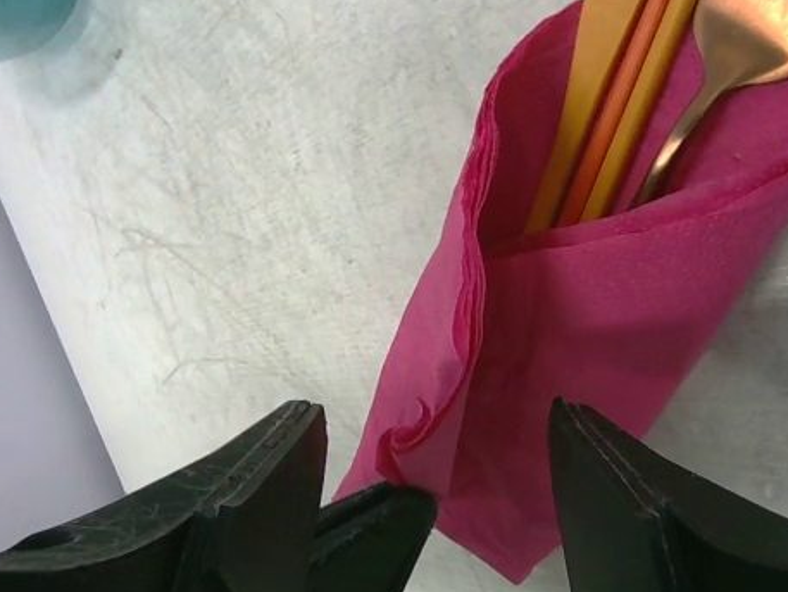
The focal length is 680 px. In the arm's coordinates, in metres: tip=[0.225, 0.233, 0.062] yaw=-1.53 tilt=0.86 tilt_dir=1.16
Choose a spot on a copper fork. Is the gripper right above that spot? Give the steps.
Copper fork: at (754, 14)
Going straight down, the gripper lands at: (458, 387)
Offset right in the image ≈ 0.028 m
Offset up in the image ≈ 0.077 m
Image right, in the arm's axes = (cos(yaw), sin(yaw)) = (cos(-1.53), sin(-1.53)) = (0.041, -0.999)
Image up, in the arm's axes = (-sin(yaw), cos(yaw)) = (0.999, 0.041)
Move = offset right * image right + offset up * image up = 0.028 * (0.041, -0.999) + 0.077 * (0.999, 0.041) = (0.078, -0.025) m
Target = tip + move = (0.225, 0.233) + (0.078, -0.025) = (0.303, 0.208) m
Length of the move = sqrt(0.078^2 + (-0.025)^2) = 0.082 m
Lined up (within 0.02 m)? 0.082 >= 0.02, so no
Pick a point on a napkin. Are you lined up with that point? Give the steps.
Napkin: at (597, 314)
Going straight down, the gripper lands at: (458, 387)
Offset right in the image ≈ 0.013 m
Offset up in the image ≈ 0.011 m
Image right, in the arm's axes = (cos(yaw), sin(yaw)) = (cos(-1.53), sin(-1.53)) = (0.041, -0.999)
Image up, in the arm's axes = (-sin(yaw), cos(yaw)) = (0.999, 0.041)
Move = offset right * image right + offset up * image up = 0.013 * (0.041, -0.999) + 0.011 * (0.999, 0.041) = (0.012, -0.013) m
Target = tip + move = (0.225, 0.233) + (0.012, -0.013) = (0.237, 0.220) m
Length of the move = sqrt(0.012^2 + (-0.013)^2) = 0.018 m
Lined up (within 0.02 m)? 0.018 < 0.02, so yes
